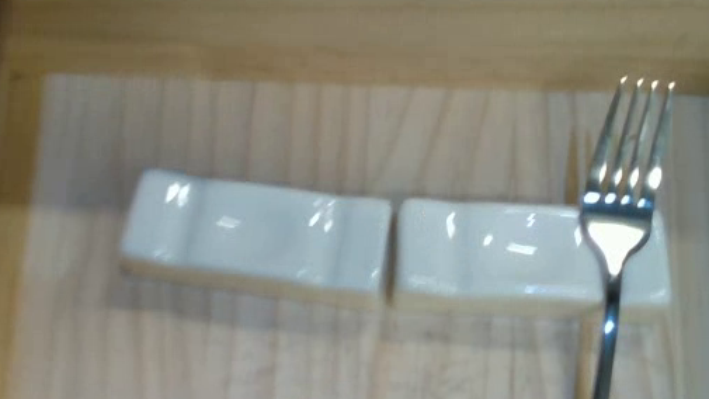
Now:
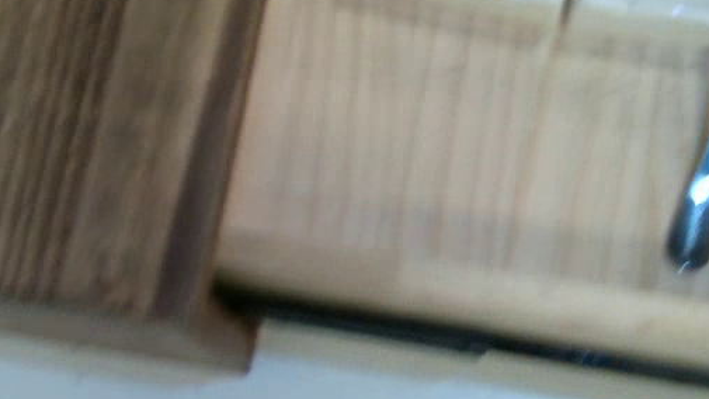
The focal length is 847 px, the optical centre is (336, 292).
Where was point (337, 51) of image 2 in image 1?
[113, 364]
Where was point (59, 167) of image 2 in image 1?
out of view
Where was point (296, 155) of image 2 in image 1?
out of view
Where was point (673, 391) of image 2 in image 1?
out of view
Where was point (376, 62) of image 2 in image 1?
[164, 374]
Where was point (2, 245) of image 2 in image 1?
out of view
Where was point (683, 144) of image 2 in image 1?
out of view
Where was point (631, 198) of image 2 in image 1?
out of view
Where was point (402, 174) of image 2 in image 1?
out of view
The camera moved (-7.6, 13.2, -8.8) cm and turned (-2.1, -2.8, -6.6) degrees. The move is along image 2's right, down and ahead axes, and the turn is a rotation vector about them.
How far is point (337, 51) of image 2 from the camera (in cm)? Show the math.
Match in image 1: (113, 364)
Lens distortion: small
Corrected for the turn = (113, 364) rotated by (2.1, 2.8, 6.6) degrees = (152, 309)
Disparity in y = 309 - 51 = 258 px
Pixels from centre = 309 - 292 = 17 px
Depth = (focal length * move down - pixels from centre * move ahead) / disparity = (847 * 13.2 - 17 * (-8.8)) / 258 = (11180.4 - (-149.6)) / 258 = 11330 / 258 = 43.9 cm
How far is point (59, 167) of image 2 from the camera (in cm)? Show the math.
Match in image 1: out of view, so can't triangulate
Depth by eye ~ 31.3 cm
